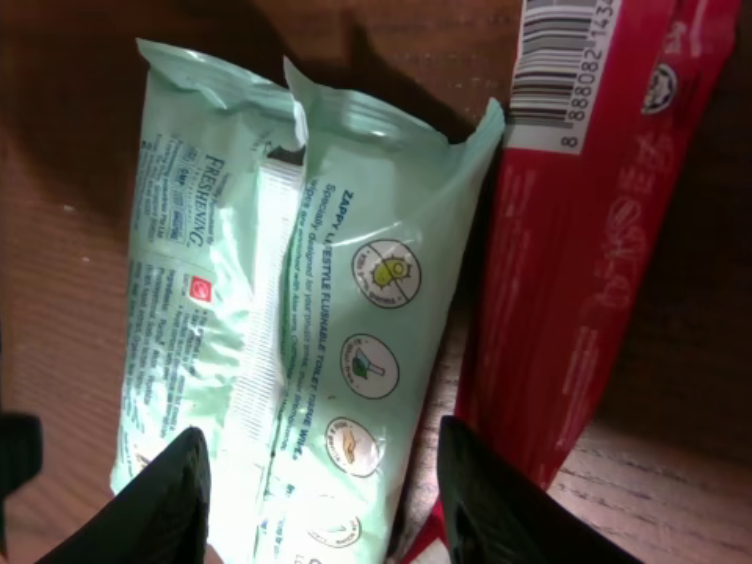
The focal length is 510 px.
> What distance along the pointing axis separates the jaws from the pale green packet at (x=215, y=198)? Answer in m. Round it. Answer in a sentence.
Depth-wise, along the approach, the pale green packet at (x=215, y=198) lies in front of the fingers by 0.03 meters.
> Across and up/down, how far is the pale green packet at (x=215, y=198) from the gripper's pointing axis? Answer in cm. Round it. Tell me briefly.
Go 2 centimeters to the left and 4 centimeters up.
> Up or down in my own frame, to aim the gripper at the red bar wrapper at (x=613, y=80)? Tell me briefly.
You'd move up.
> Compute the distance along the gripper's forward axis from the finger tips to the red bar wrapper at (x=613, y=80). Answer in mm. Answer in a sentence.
Counting only the direction the gripper points, the red bar wrapper at (x=613, y=80) is ahead of the jaw tips by 13 millimeters.
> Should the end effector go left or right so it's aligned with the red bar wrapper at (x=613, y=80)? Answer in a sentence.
In this image, the red bar wrapper at (x=613, y=80) sits on the gripper's right.
